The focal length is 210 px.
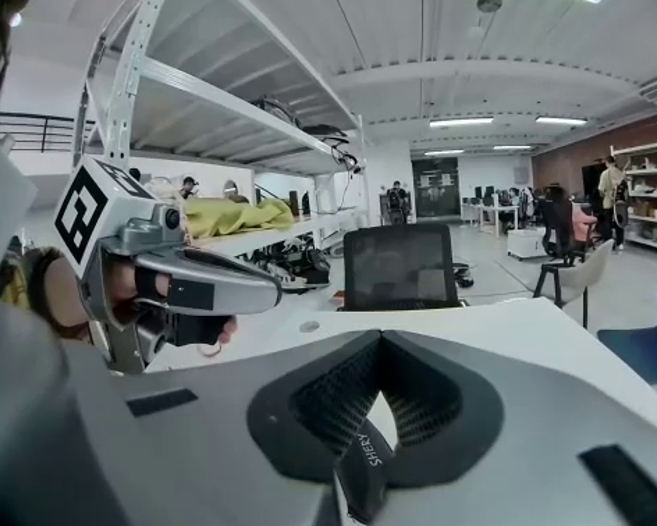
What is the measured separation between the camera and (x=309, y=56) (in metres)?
1.815

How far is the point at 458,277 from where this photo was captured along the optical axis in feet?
7.665

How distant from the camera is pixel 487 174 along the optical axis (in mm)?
3894

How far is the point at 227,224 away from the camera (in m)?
0.722

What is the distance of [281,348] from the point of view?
0.556 metres

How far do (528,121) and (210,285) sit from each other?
5.935m

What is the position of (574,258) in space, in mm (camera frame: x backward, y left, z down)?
(-1367, -2706, 85)

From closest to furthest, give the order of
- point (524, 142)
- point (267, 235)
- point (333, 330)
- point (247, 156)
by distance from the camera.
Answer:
point (333, 330)
point (267, 235)
point (247, 156)
point (524, 142)

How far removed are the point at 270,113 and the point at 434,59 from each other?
8.539 ft

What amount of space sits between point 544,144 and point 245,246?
6727 mm

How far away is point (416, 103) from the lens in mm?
2932

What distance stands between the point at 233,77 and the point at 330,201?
5.072 feet

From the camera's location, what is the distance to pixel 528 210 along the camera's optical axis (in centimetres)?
359.3

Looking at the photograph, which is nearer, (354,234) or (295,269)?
(354,234)

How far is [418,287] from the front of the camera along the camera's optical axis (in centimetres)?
84.6

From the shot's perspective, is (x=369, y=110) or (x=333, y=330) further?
(x=369, y=110)

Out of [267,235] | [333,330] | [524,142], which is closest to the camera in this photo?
[333,330]

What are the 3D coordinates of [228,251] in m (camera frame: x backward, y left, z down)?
(-0.593, 0.282, -0.027)

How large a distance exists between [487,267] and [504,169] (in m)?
3.351

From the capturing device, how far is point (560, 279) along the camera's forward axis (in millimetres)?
768

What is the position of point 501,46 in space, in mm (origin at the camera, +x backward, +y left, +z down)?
(-1093, -1912, -2553)

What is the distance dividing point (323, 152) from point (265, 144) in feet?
1.085

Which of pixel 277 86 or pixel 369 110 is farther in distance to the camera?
pixel 369 110
